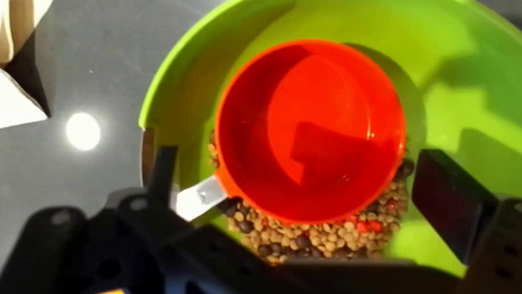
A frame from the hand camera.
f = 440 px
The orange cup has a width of 9.3 centimetres.
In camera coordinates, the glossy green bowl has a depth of 19.2 centimetres.
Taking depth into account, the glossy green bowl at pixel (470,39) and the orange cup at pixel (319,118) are 9.0 centimetres apart.
